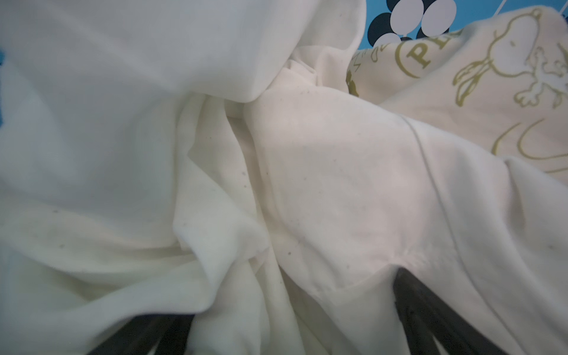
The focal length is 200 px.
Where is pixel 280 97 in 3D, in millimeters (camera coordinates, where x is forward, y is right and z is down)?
(110, -8, -35)

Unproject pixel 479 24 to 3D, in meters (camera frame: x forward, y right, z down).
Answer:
(0.096, 0.090, -0.064)

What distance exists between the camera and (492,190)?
0.254 feet

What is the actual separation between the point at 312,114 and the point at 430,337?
0.100m

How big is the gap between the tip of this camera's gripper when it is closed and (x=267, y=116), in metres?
0.079

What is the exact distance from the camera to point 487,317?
0.075 meters

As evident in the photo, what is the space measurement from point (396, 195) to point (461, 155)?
28 millimetres

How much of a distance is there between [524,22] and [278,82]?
121mm

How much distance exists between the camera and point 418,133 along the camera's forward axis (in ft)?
0.277

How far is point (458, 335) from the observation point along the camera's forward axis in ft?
0.197

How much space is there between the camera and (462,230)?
0.079 metres

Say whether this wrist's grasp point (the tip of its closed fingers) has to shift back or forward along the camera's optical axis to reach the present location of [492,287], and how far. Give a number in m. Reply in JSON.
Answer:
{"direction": "back", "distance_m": 0.019}

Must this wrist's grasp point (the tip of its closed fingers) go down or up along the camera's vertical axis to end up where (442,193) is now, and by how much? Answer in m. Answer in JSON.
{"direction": "up", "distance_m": 0.040}

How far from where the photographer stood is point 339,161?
0.094 metres

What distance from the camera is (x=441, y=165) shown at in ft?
0.268

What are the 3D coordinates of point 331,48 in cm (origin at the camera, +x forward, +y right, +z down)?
(12.4, 2.3, -6.9)

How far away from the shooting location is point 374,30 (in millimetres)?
382

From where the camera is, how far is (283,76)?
11.7cm

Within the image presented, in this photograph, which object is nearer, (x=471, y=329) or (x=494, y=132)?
(x=471, y=329)

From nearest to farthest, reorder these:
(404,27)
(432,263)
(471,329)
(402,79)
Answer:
(471,329), (432,263), (402,79), (404,27)

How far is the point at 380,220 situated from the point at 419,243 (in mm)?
18

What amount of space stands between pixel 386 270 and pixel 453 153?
5.4 centimetres

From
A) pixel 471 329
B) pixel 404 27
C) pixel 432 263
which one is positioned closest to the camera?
pixel 471 329

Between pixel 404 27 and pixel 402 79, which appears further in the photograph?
pixel 404 27

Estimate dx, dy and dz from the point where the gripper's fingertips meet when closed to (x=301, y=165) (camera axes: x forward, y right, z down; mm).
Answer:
(7, 5, -51)

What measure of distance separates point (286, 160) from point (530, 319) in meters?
0.109
